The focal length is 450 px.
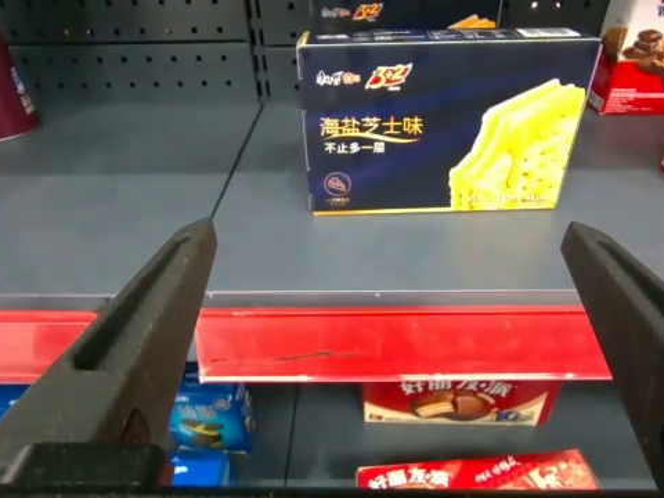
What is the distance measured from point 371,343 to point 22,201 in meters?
0.262

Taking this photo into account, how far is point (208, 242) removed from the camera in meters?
0.117

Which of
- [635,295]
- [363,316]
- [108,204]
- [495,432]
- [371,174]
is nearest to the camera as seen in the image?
[635,295]

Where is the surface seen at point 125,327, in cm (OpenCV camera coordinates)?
(-3.8, 1.4, 8.5)

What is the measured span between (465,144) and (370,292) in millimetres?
103

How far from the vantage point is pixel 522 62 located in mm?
230

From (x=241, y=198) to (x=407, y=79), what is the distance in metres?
0.136

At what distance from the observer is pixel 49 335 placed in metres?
0.243

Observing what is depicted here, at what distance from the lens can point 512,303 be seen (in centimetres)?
22.2

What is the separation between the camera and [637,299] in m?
0.090

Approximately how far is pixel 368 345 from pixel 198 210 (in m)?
0.146

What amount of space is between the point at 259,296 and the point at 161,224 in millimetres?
97

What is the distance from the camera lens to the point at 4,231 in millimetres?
292

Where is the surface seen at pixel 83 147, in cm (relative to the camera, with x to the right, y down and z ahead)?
(-20.3, -8.3, 38.2)

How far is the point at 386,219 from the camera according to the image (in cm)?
28.1

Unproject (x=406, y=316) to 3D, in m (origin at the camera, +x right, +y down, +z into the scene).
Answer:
(0.036, 0.033, 0.221)

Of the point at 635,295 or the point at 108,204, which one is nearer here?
the point at 635,295

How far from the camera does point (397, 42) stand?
224mm

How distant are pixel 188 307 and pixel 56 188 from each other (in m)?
0.287

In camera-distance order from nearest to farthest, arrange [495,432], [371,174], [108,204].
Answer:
[371,174], [108,204], [495,432]

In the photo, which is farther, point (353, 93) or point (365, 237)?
point (365, 237)

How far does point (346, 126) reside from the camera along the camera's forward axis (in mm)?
249

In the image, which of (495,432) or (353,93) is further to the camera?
(495,432)
